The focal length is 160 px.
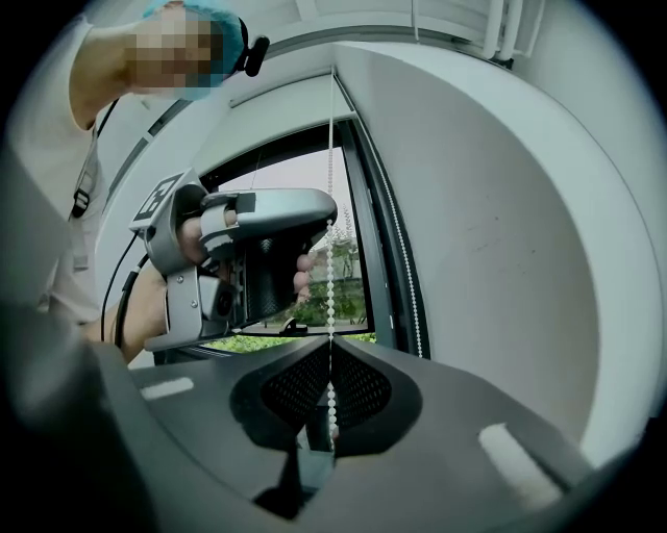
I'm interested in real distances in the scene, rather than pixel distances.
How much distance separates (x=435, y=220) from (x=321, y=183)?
49.7 centimetres

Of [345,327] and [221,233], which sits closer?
[221,233]

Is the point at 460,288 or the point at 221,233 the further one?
the point at 460,288

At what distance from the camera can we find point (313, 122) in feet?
1.317

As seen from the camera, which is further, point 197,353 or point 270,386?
point 197,353

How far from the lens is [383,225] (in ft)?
0.985

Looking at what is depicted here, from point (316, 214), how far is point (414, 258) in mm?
199

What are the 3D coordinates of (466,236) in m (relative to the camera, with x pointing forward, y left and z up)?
(0.112, -0.114, 0.022)

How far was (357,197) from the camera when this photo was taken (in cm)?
34.8

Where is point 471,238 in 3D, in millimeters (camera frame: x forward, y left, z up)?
(105, -113, 20)

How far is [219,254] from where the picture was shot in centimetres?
11.3

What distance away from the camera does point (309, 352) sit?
0.080 metres

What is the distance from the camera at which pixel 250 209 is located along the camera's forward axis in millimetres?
101

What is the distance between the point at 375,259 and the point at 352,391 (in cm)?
24.7

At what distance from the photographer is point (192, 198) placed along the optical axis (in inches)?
3.78

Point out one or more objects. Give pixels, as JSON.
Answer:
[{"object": "bead chain", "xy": [329, 272]}]

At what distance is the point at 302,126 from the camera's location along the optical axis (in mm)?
412

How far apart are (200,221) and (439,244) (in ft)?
0.775
